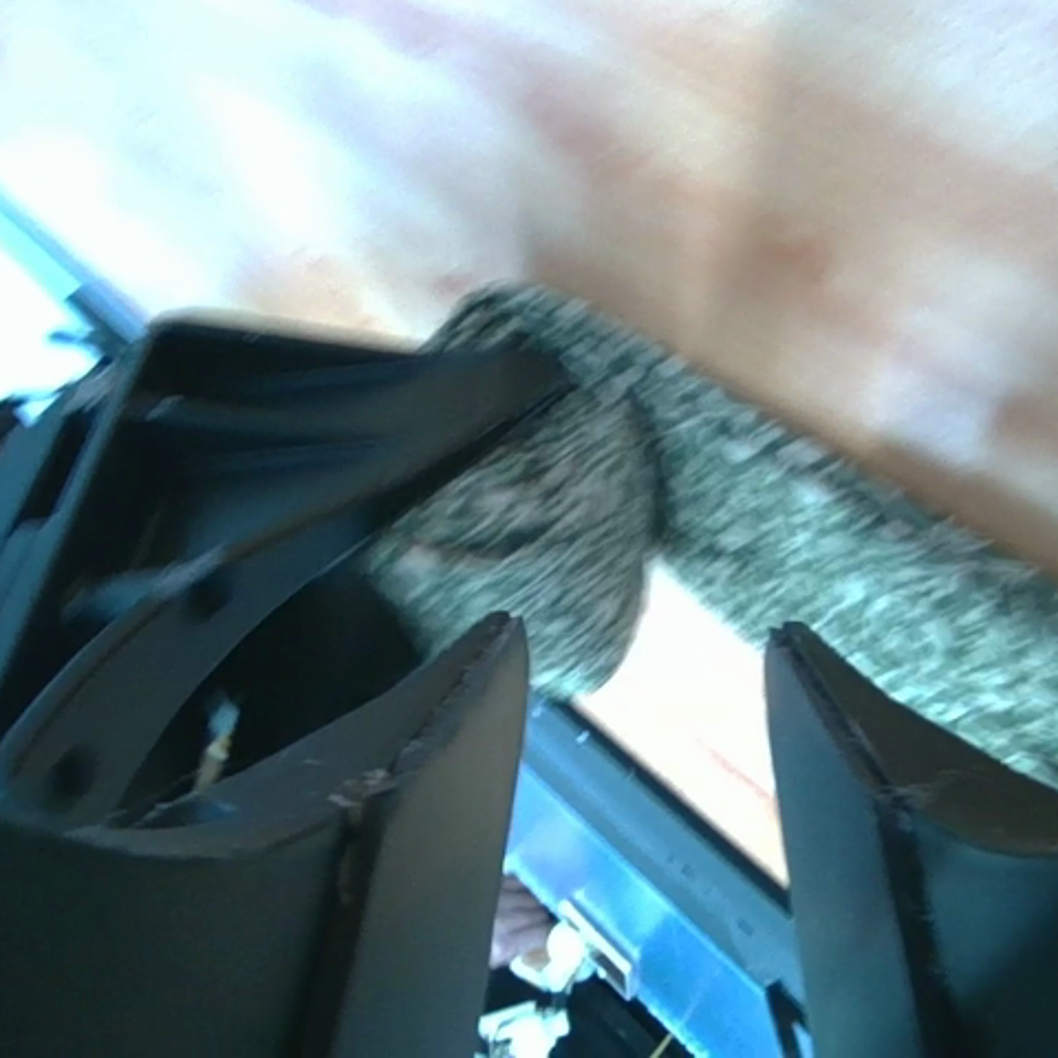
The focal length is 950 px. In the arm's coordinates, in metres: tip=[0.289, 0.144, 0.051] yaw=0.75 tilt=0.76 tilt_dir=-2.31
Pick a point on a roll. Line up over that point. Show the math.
Roll: pixel (543, 516)
Spot straight below the gripper: (788, 497)
Error right in the image ≈ -0.036 m
Error up in the image ≈ -0.012 m
Image right, in the arm's axes = (cos(yaw), sin(yaw)) = (cos(0.75), sin(0.75)) = (0.732, 0.682)
Image up, in the arm's axes = (-sin(yaw), cos(yaw)) = (-0.682, 0.732)
Move = error right * image right + error up * image up = -0.036 * (0.732, 0.682) + (-0.012) * (-0.682, 0.732) = (-0.018, -0.033) m
Goal = tip + move = (0.289, 0.144) + (-0.018, -0.033) = (0.271, 0.111) m
Length of the move = sqrt((-0.018)^2 + (-0.033)^2) = 0.038 m
Lined up before the move (within 0.02 m)? 0.038 >= 0.02, so no
